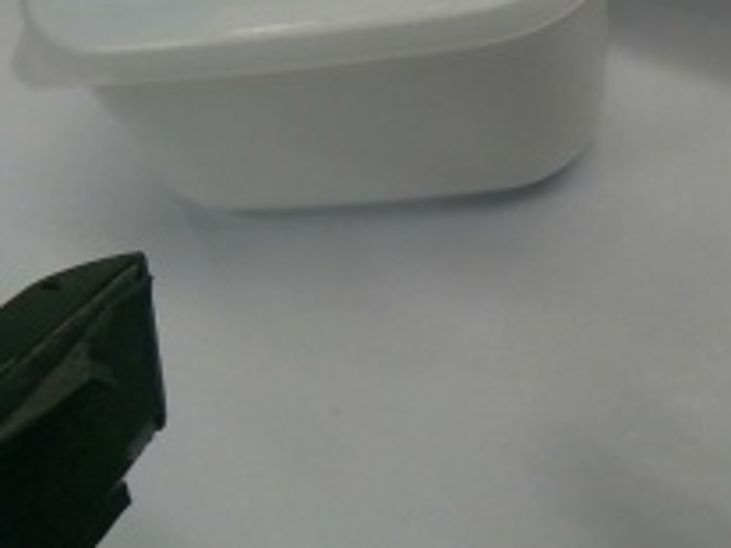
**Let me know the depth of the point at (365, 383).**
Its depth is about 6.8in.

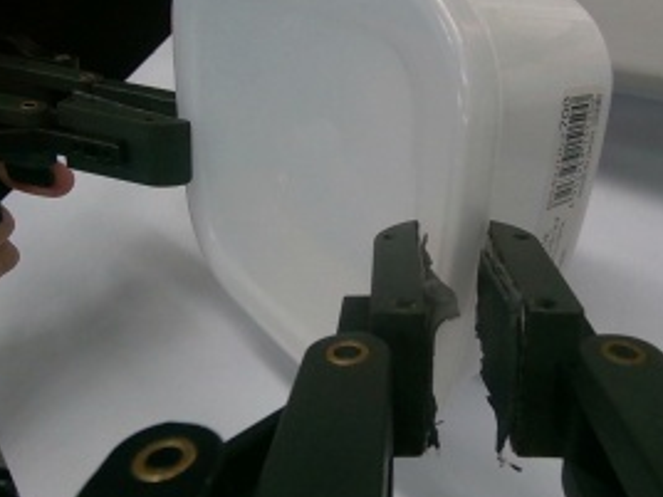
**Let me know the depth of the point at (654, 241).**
Its depth is about 7.1in.

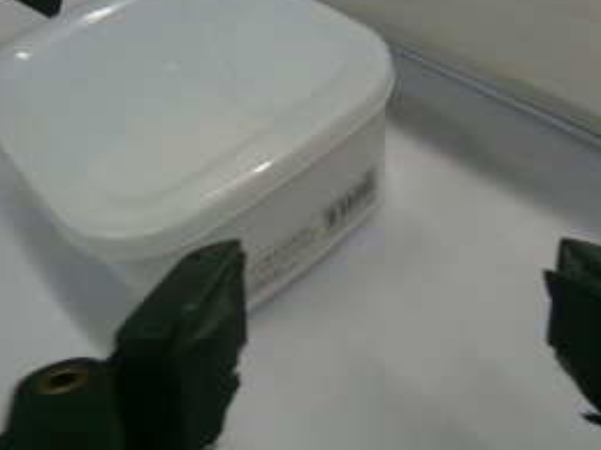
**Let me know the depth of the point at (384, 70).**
Its depth is about 6.1in.

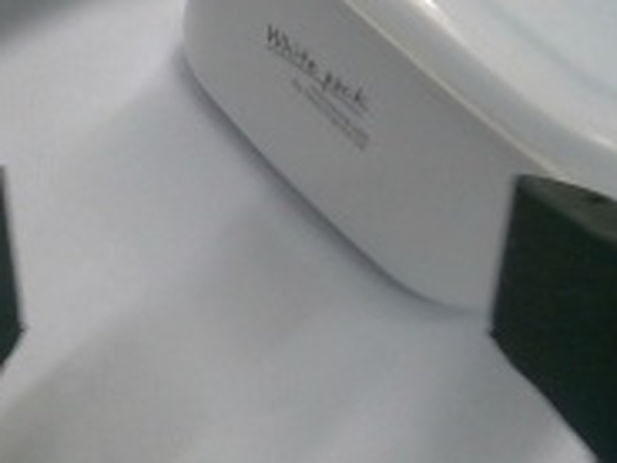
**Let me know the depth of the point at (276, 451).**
Its depth is about 5.4in.

